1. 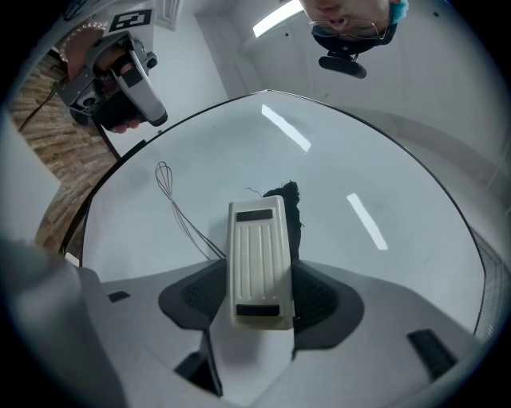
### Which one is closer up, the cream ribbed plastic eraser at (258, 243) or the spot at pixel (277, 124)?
the cream ribbed plastic eraser at (258, 243)

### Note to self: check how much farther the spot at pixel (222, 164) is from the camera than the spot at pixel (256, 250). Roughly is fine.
roughly 0.10 m

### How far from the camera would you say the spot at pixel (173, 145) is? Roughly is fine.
roughly 0.25 m

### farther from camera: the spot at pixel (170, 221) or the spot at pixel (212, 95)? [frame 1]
the spot at pixel (212, 95)

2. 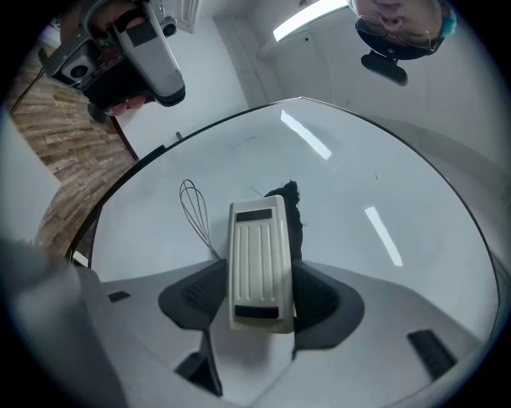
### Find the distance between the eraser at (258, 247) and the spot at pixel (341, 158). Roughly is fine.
roughly 0.19 m

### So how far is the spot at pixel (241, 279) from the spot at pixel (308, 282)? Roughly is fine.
roughly 0.05 m

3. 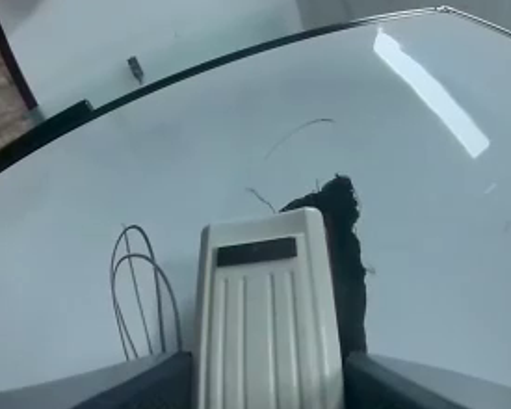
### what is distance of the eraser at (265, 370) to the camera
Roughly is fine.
roughly 0.08 m

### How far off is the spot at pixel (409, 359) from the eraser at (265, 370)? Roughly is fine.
roughly 0.06 m

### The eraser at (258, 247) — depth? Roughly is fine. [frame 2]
roughly 0.09 m

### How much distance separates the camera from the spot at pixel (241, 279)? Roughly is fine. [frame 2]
roughly 0.08 m

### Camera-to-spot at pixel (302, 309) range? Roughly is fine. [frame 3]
roughly 0.09 m

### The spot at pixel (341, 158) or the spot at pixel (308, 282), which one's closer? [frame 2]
the spot at pixel (308, 282)

